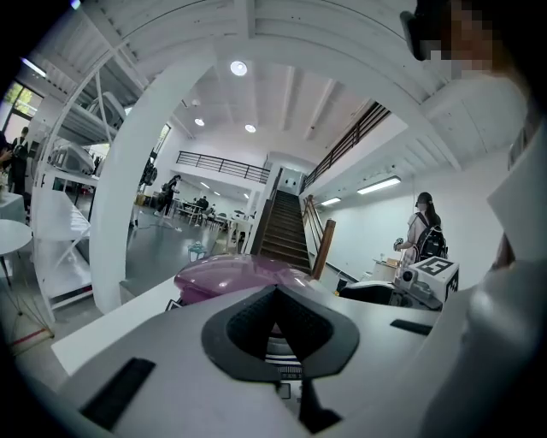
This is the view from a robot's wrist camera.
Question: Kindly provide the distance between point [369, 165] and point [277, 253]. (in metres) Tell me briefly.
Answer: Between point [369, 165] and point [277, 253], the distance is 2.66 m.

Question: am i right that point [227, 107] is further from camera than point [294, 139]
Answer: No

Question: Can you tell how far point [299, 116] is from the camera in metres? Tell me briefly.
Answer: From where the picture was taken, point [299, 116] is about 5.29 m away.

